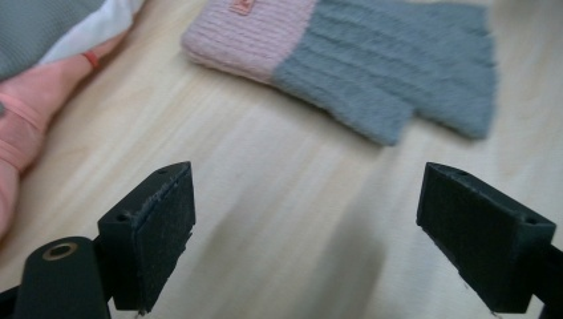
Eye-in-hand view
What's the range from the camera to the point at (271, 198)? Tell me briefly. It's roughly 12.4 cm from the lens.
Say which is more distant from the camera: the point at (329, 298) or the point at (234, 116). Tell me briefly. Probably the point at (234, 116).
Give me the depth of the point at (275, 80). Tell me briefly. The point at (275, 80) sits about 14.2 cm away.
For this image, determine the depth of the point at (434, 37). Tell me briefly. 15.9 cm from the camera.
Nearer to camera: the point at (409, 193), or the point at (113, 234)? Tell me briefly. The point at (113, 234) is the nearer one.
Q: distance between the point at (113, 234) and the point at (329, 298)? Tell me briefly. Roughly 8.0 cm in a straight line.
